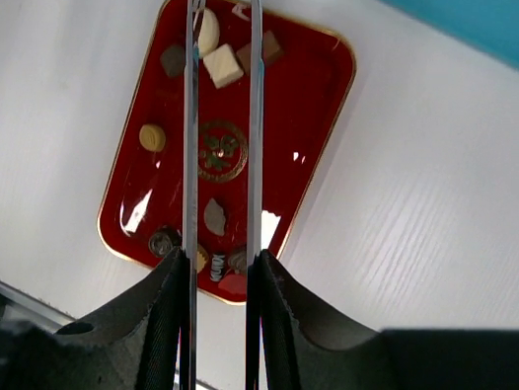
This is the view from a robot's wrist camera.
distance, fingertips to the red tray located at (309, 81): 0.219 m
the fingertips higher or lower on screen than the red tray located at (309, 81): lower
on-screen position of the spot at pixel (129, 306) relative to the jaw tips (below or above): below
